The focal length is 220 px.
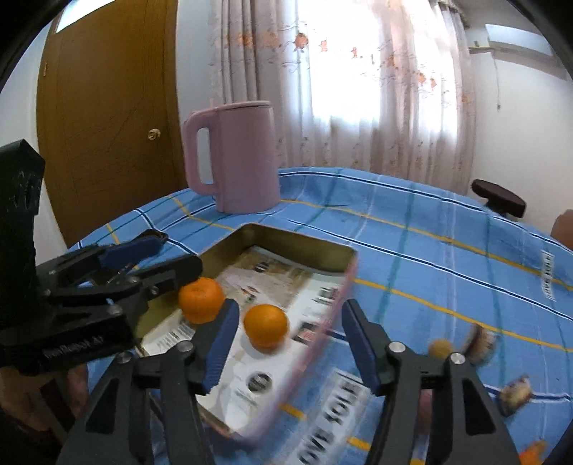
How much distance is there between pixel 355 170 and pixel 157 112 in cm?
92.7

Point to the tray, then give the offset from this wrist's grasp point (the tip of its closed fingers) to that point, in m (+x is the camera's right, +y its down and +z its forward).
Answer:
(304,243), offset (0.016, -0.040, 0.120)

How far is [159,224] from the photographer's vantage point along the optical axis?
0.380 metres

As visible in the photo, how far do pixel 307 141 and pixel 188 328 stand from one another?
1.019 m

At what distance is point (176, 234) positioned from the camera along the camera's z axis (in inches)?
13.93

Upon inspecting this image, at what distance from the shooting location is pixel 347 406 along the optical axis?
4.88 inches

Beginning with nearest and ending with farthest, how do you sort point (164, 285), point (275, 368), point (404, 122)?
1. point (164, 285)
2. point (275, 368)
3. point (404, 122)

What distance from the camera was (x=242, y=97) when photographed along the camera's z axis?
2.529ft

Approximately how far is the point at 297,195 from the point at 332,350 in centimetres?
35.1

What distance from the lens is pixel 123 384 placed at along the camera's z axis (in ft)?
0.162

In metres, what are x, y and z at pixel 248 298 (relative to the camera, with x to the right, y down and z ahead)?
(-0.043, 0.055, 0.226)

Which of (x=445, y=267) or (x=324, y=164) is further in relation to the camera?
(x=324, y=164)

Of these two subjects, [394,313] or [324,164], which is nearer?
[394,313]

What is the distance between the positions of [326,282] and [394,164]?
1296 mm

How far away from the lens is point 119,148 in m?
0.686

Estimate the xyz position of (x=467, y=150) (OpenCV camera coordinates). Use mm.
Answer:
(1768, -950, 1485)

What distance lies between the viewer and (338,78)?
0.904 metres

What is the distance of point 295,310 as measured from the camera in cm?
20.9
